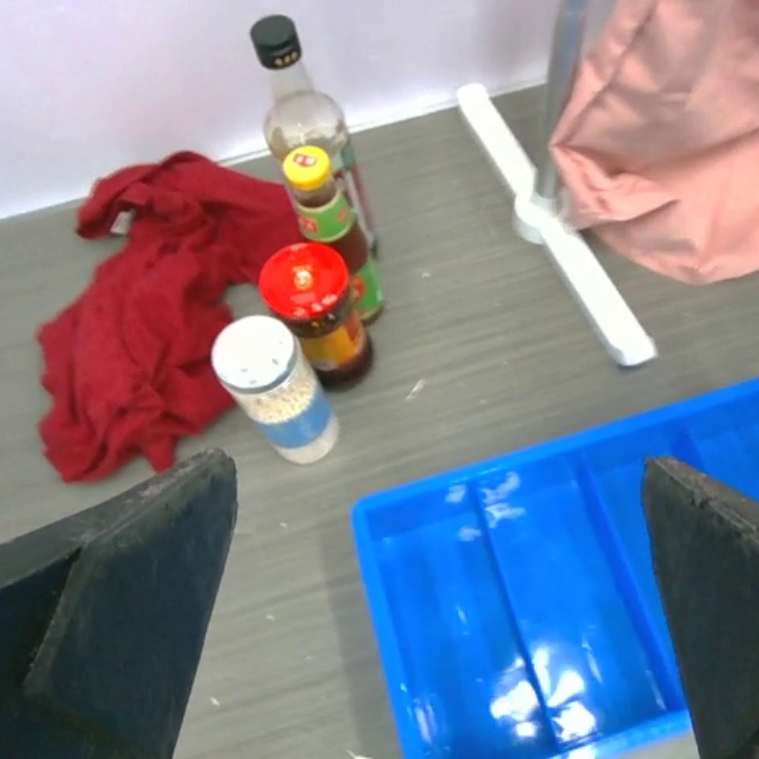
the black cap L/R of the fingertips: Left.
the red-capped jar L/R of the fingertips: Left.
fingertip approach distance the black cap: 385 mm.
gripper advance to level with the red-capped jar: 299 mm.
